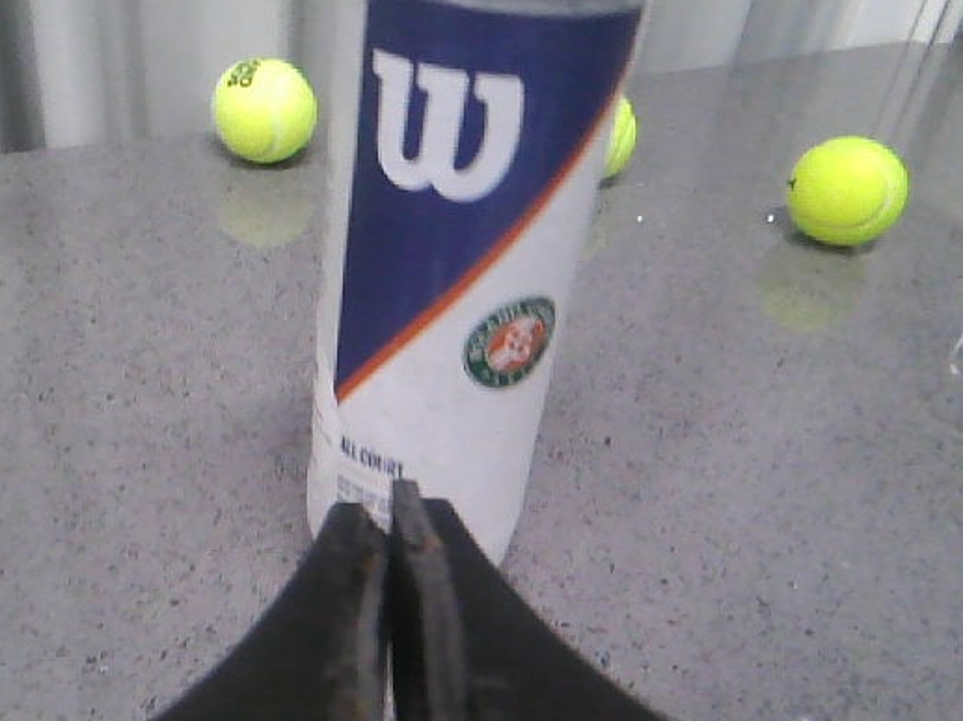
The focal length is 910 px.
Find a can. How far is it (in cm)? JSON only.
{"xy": [461, 263], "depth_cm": 22.0}
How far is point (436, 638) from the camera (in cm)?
8.6
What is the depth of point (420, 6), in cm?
18.9
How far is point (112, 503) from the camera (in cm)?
33.6
